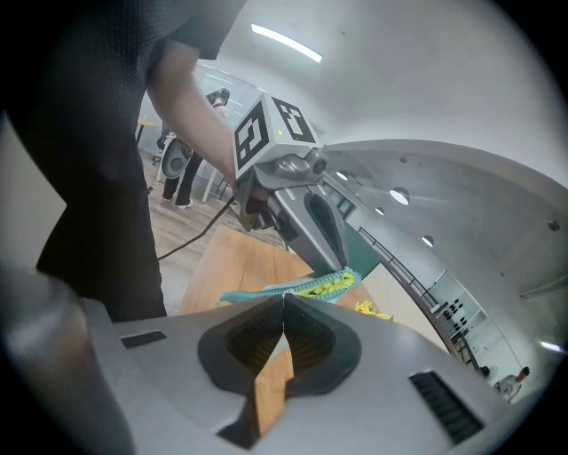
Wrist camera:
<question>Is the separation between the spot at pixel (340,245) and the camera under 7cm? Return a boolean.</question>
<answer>false</answer>
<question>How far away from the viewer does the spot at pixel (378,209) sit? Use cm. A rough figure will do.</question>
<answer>That's 485cm.</answer>
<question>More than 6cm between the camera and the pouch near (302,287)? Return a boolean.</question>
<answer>true</answer>
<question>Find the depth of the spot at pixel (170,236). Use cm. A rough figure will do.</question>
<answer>I'd say 114cm.</answer>
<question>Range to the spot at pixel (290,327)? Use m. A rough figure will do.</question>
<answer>About 0.09m.</answer>
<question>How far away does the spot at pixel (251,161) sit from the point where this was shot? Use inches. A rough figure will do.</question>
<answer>4in.</answer>
